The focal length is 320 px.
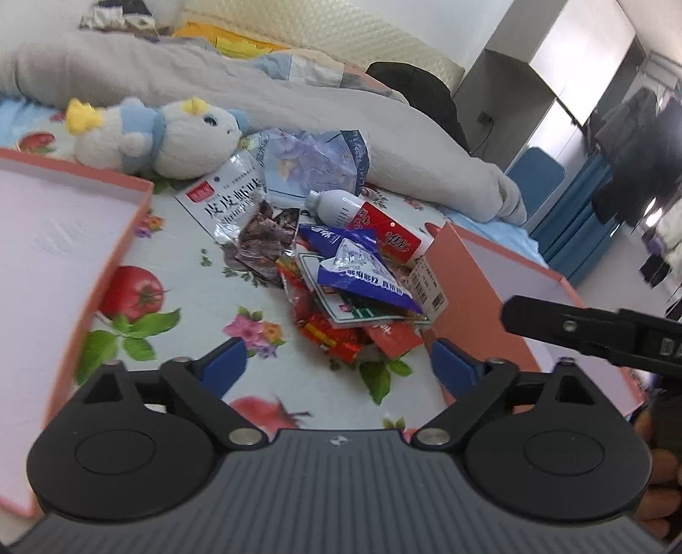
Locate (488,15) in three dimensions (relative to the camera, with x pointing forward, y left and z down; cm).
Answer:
(148.9, -101.0, -171.5)

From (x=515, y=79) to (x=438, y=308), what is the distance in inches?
81.25

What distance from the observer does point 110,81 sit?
35.9 centimetres

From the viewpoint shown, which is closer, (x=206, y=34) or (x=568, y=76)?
(x=206, y=34)

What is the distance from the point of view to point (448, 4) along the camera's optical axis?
144.0 cm

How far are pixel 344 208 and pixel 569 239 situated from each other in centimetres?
241.7

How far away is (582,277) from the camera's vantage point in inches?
76.39

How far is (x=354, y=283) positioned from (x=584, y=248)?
2.45m

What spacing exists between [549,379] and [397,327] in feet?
0.72

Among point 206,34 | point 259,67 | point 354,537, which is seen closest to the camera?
point 354,537

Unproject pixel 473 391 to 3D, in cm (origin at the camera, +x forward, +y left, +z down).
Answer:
(7.7, -3.6, 3.4)

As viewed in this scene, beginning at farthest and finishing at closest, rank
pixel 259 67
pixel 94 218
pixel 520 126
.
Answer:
1. pixel 520 126
2. pixel 259 67
3. pixel 94 218

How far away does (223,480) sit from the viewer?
4.5 cm

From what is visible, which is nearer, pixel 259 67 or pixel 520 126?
pixel 259 67

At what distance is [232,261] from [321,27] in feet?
5.77

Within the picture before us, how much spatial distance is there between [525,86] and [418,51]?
0.74 metres

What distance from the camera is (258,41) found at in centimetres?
137.3

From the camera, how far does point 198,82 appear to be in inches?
19.73

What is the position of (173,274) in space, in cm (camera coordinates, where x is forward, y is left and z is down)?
(28.8, 16.8, 0.8)

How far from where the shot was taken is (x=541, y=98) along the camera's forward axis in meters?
1.53

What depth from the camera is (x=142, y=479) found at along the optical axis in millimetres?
40

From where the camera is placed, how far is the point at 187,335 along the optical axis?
0.822 ft

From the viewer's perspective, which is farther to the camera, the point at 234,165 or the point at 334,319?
the point at 234,165
